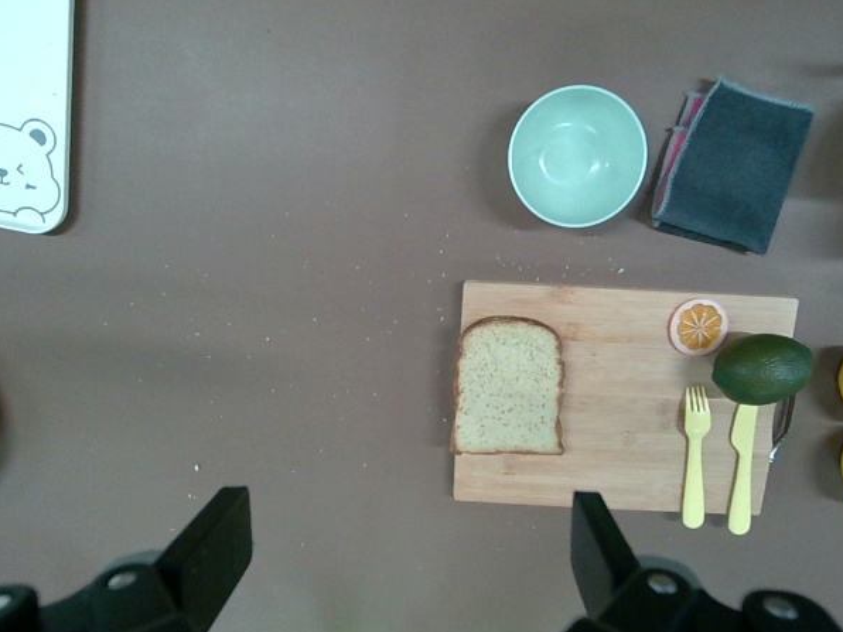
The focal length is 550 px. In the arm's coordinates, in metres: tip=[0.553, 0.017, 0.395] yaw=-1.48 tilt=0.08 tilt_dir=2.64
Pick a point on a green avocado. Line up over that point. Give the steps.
Green avocado: pixel (761, 369)
Spot straight below the gripper: (453, 294)
Error right in the picture ≈ 0.277 m
Error up in the picture ≈ -0.059 m
Picture right, in the arm's axes = (cos(yaw), sin(yaw)) = (cos(-1.48), sin(-1.48)) = (0.091, -0.996)
Picture up, in the arm's axes = (-sin(yaw), cos(yaw)) = (0.996, 0.091)
Move = error right × picture right + error up × picture up = 0.277 × (0.091, -0.996) + (-0.059) × (0.996, 0.091) = (-0.034, -0.281) m
New position = tip + move = (0.553, 0.017) + (-0.034, -0.281) = (0.519, -0.264) m
Length of the move = √((-0.034)² + (-0.281)²) = 0.283 m
Lined up before moving (within 0.02 m)? 0.283 ≥ 0.02, so no
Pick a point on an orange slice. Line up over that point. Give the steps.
Orange slice: pixel (698, 327)
Spot straight below the gripper: (453, 294)
Error right in the picture ≈ 0.239 m
Error up in the picture ≈ -0.032 m
Picture right, in the arm's axes = (cos(yaw), sin(yaw)) = (cos(-1.48), sin(-1.48)) = (0.091, -0.996)
Picture up, in the arm's axes = (-sin(yaw), cos(yaw)) = (0.996, 0.091)
Move = error right × picture right + error up × picture up = 0.239 × (0.091, -0.996) + (-0.032) × (0.996, 0.091) = (-0.010, -0.241) m
New position = tip + move = (0.553, 0.017) + (-0.010, -0.241) = (0.543, -0.224) m
Length of the move = √((-0.010)² + (-0.241)²) = 0.241 m
Lined up before moving (within 0.02 m)? 0.241 ≥ 0.02, so no
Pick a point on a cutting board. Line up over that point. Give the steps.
Cutting board: pixel (625, 376)
Spot straight below the gripper: (453, 294)
Error right in the picture ≈ 0.172 m
Error up in the picture ≈ -0.084 m
Picture right, in the arm's axes = (cos(yaw), sin(yaw)) = (cos(-1.48), sin(-1.48)) = (0.091, -0.996)
Picture up, in the arm's axes = (-sin(yaw), cos(yaw)) = (0.996, 0.091)
Move = error right × picture right + error up × picture up = 0.172 × (0.091, -0.996) + (-0.084) × (0.996, 0.091) = (-0.068, -0.179) m
New position = tip + move = (0.553, 0.017) + (-0.068, -0.179) = (0.485, -0.162) m
Length of the move = √((-0.068)² + (-0.179)²) = 0.191 m
Lined up before moving (within 0.02 m)? 0.191 ≥ 0.02, so no
